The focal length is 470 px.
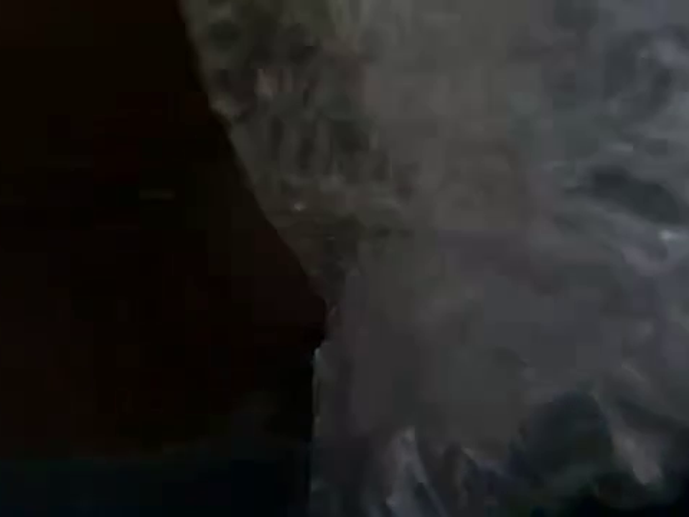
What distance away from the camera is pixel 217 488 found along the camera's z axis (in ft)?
0.113

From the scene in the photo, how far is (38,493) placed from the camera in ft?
0.111

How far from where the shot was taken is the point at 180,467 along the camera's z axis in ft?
0.113

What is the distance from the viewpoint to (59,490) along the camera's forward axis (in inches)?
1.33

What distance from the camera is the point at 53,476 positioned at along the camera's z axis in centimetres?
3.4
